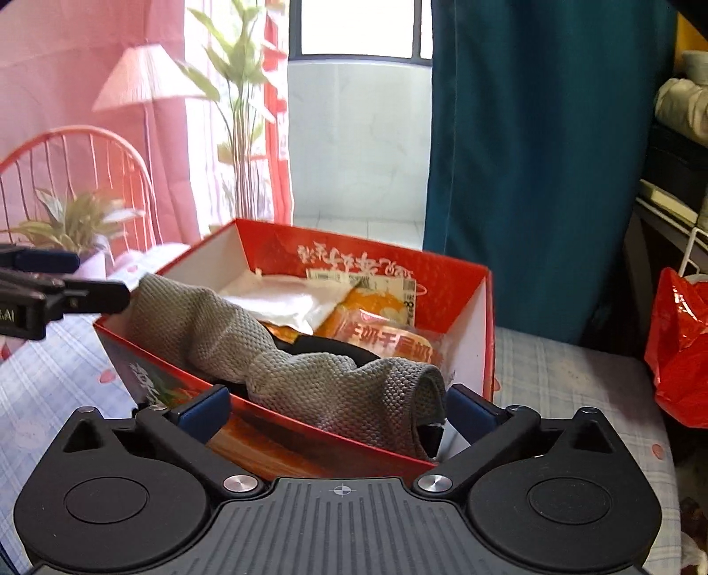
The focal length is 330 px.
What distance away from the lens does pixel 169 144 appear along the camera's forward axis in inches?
22.31

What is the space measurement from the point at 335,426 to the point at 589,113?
0.40 metres

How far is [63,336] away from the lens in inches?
15.20

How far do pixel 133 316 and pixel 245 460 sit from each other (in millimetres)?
153

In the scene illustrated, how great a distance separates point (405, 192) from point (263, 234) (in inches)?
68.26

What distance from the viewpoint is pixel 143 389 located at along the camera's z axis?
244 millimetres

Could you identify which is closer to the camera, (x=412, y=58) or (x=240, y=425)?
(x=240, y=425)

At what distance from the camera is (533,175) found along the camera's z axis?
0.32 m

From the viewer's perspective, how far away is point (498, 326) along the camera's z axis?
0.46 metres

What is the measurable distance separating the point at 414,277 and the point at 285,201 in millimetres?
773

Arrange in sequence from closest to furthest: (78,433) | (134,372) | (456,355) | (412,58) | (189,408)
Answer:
(78,433)
(189,408)
(134,372)
(456,355)
(412,58)

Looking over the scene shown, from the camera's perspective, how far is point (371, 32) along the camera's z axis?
1431 millimetres

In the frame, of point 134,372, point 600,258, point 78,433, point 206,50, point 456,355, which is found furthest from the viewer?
point 206,50

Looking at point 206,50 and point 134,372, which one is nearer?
point 134,372

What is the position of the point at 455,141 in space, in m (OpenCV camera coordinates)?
(0.143, -0.206, 0.351)

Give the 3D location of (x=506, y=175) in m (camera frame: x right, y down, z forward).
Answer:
(0.206, -0.164, 0.345)

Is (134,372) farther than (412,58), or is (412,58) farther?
(412,58)

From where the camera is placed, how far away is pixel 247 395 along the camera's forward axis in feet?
0.75

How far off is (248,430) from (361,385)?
0.256 ft

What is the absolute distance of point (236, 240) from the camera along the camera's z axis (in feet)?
1.30

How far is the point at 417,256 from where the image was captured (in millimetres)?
330

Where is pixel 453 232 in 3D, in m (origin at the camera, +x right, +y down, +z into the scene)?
(0.157, -0.105, 0.424)

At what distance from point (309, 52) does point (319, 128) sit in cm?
52.9
